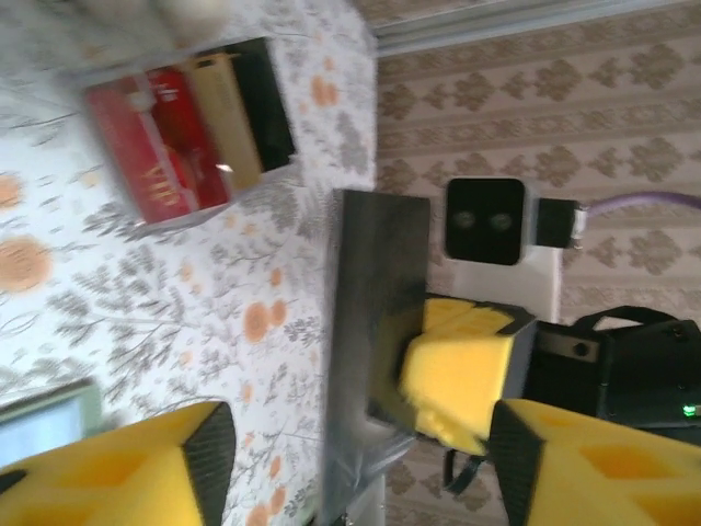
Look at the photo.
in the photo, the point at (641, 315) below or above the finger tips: above
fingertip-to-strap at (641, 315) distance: 21.4cm
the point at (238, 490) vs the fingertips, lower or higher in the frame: lower
